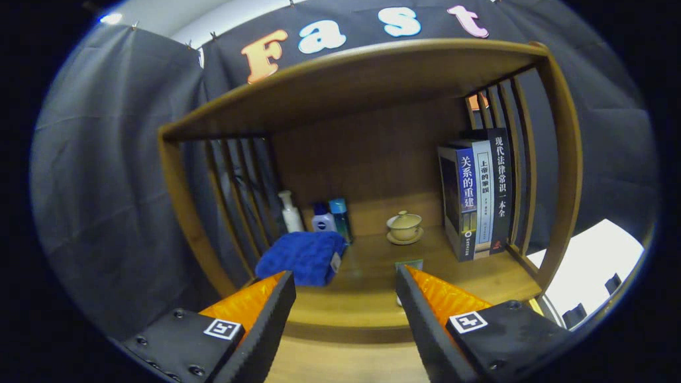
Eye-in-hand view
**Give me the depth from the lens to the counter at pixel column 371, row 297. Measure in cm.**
33.6 centimetres.

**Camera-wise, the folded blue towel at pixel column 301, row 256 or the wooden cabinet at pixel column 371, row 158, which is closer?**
The folded blue towel.

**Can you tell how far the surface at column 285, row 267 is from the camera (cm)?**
40.0 centimetres.

